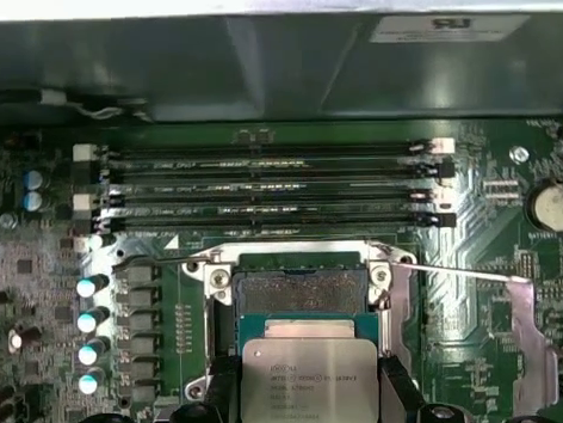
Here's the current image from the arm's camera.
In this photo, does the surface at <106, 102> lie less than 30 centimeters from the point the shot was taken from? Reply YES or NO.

YES

